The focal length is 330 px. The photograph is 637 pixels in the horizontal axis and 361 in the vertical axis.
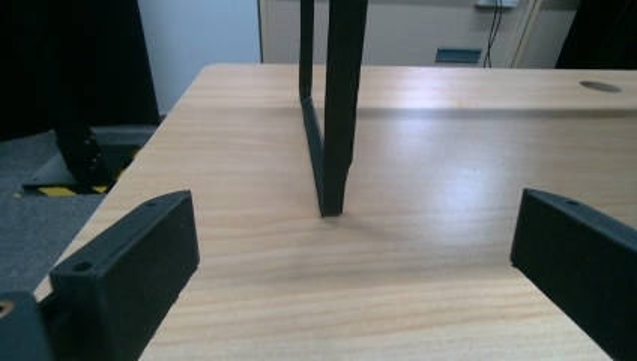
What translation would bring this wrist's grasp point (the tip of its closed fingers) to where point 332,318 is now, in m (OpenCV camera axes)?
(-0.004, 0.045, 0.012)

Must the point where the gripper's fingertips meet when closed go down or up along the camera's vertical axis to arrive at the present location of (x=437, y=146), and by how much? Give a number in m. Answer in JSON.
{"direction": "up", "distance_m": 0.033}

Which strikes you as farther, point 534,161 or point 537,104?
point 537,104

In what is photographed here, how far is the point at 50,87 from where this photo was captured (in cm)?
104.9

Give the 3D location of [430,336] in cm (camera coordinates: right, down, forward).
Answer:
(4.2, 5.8, 12.1)

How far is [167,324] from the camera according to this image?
0.394 feet

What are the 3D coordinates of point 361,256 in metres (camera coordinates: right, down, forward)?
(0.020, 0.035, 0.153)

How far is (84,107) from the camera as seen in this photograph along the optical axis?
3.996 ft

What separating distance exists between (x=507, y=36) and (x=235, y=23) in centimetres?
116.6

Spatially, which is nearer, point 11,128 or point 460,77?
point 460,77

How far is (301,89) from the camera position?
0.318 m

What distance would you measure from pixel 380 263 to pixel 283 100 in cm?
21.0

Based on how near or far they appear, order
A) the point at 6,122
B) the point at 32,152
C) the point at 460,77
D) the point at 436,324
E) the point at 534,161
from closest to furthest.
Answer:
the point at 436,324, the point at 534,161, the point at 460,77, the point at 6,122, the point at 32,152

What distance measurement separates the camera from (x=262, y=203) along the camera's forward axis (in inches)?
7.16

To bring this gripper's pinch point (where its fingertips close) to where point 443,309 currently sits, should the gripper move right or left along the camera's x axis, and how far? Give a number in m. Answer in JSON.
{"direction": "right", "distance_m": 0.041}

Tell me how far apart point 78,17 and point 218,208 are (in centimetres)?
127.1

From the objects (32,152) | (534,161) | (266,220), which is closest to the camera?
(266,220)

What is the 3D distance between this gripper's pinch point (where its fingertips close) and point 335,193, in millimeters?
57

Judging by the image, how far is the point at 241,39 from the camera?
132.1 centimetres

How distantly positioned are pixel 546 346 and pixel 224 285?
0.411 ft

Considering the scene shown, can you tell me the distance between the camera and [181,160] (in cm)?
21.6

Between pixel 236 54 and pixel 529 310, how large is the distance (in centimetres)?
141.4

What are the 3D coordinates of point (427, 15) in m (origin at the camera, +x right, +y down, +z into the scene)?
(0.452, -0.687, 1.350)

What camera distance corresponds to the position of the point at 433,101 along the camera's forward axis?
0.327 meters

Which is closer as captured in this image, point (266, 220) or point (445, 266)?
point (445, 266)

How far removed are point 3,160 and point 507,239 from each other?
1684mm

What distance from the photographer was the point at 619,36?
1.162 meters
